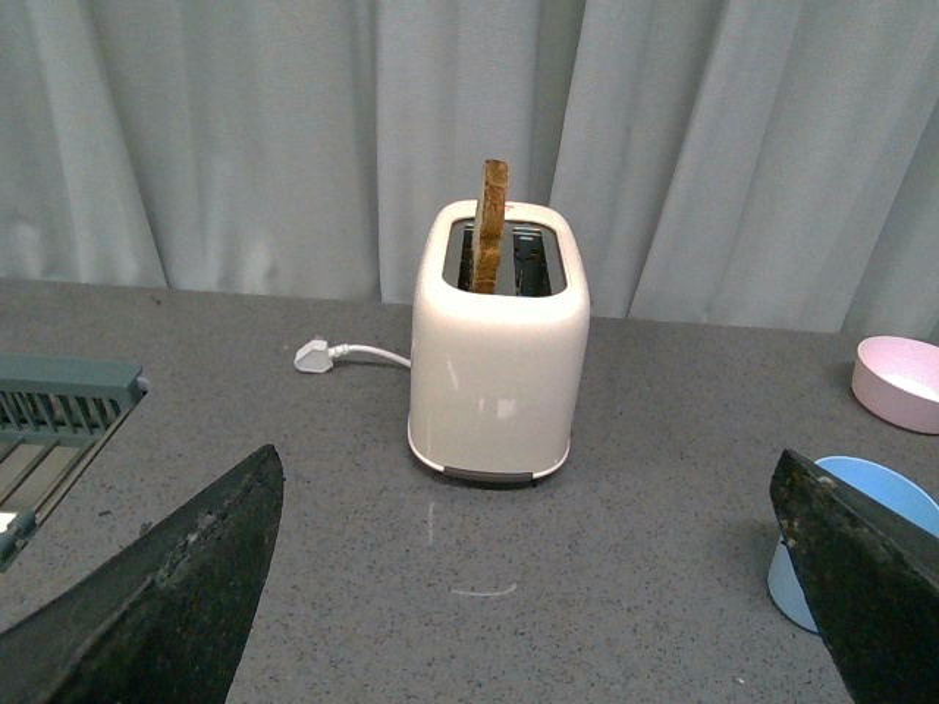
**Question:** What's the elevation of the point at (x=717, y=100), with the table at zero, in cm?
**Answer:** 26.0 centimeters

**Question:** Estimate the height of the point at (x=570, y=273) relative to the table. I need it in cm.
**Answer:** 16.4 centimeters

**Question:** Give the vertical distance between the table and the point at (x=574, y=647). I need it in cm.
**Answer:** 0.0 centimeters

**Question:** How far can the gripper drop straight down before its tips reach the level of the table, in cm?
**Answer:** 28.3 centimeters

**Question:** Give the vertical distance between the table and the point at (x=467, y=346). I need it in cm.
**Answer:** 13.7 centimeters

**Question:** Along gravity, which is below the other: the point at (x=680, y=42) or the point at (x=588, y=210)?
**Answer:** the point at (x=588, y=210)

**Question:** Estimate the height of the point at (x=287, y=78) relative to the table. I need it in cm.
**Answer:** 25.3 centimeters

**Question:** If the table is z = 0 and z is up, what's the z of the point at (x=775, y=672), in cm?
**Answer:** 0.0 centimeters

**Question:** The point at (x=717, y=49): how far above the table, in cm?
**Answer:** 30.5 centimeters

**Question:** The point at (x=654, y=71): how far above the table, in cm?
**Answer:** 28.0 centimeters

